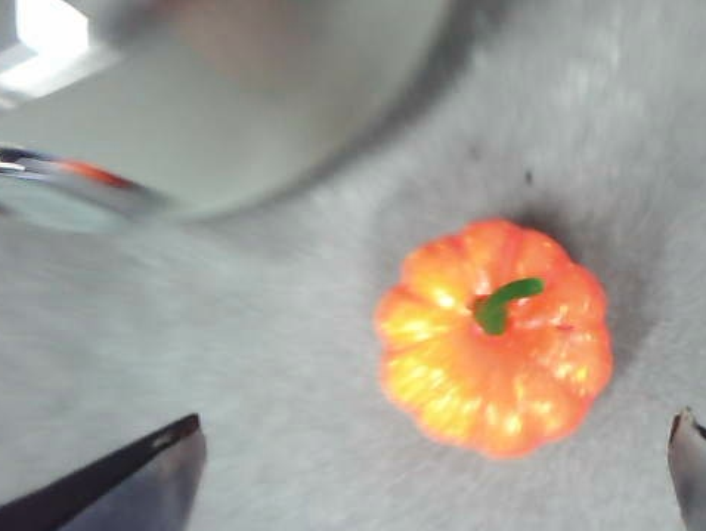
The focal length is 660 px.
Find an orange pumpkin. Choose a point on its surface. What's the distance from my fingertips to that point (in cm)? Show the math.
Where the fingertips would meet: at (439, 432), depth: about 13.4 cm
Orange pumpkin: at (492, 324), depth: about 21.0 cm
Forward = object depth - fingertip depth = 21.0 - 13.4 = 7.6 cm
Right of the fingertips: about 1.7 cm
Down from the fingertips: about -1.9 cm
Total distance = sqrt(forward^2 + right^2 + down^2) = sqrt(7.6^2 + 1.7^2 + (-1.9)^2) = 8.0 cm
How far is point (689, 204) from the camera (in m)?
0.252
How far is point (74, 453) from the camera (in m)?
0.294
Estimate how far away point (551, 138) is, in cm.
26.4
